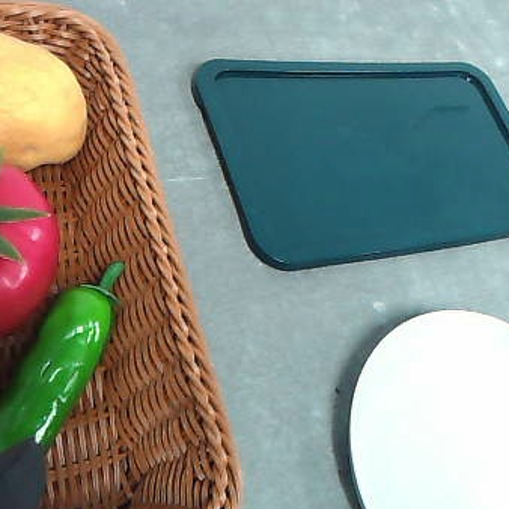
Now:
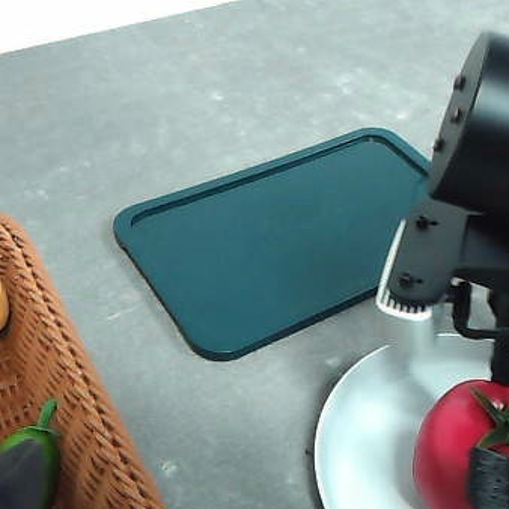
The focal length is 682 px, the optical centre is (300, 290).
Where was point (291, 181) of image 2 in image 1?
[380, 94]
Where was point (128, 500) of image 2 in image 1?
[194, 404]
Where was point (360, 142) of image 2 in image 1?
[456, 76]
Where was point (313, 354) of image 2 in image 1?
[362, 292]
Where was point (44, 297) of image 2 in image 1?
[138, 149]
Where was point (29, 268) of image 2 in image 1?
[126, 107]
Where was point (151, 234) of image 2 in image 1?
[232, 99]
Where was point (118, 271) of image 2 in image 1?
[189, 130]
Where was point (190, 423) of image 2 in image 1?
[233, 324]
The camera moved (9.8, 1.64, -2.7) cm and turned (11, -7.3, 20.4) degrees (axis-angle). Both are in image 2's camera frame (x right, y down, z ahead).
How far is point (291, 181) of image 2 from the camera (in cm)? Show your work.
In image 1: (380, 94)
Lens distortion: small
Corrected for the turn = (380, 94) rotated by (-11, 7.3, -20.4) degrees = (414, 195)
Shift in x = 414 − 291 = 123 px
Pixels from centre = 414 − 300 = 114 px
Depth = (focal length × move right − pixels from centre × move ahead) / shift = (682 × 9.8 − 114 × (-2.7)) / 123 = (6683.6 − (-307.8)) / 123 = 6991.4 / 123 = 56.8 cm
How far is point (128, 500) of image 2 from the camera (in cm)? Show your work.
In image 1: (194, 404)
Lens distortion: small
Corrected for the turn = (194, 404) rotated by (-11, 7.3, -20.4) degrees = (349, 557)
Shift in x = 349 − 128 = 221 px
Pixels from centre = 349 − 300 = 49 px
Depth = (focal length × move right − pixels from centre × move ahead) / shift = (682 × 9.8 − 49 × (-2.7)) / 221 = (6683.6 − (-132.3)) / 221 = 6815.9 / 221 = 30.8 cm
